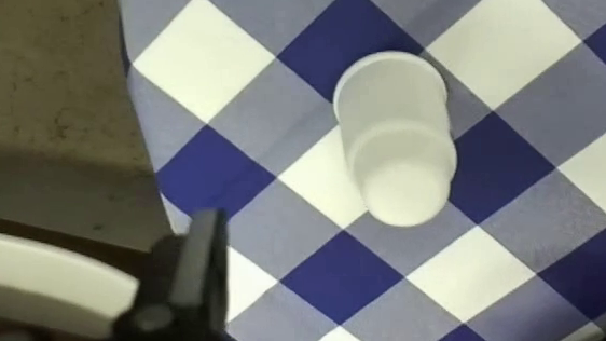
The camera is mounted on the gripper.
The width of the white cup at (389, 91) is 3.8cm.
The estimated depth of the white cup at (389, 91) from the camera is 30.1cm.
